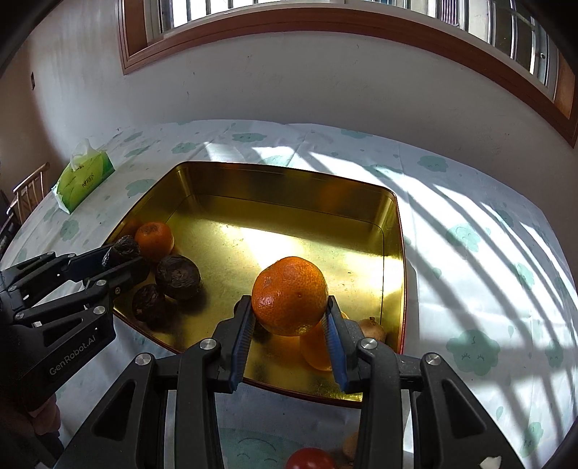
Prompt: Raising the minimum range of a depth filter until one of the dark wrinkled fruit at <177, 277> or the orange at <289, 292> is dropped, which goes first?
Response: the orange

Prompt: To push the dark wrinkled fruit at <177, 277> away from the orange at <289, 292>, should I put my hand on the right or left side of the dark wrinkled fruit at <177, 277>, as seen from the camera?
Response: right

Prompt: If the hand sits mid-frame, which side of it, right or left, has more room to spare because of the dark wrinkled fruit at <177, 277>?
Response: right

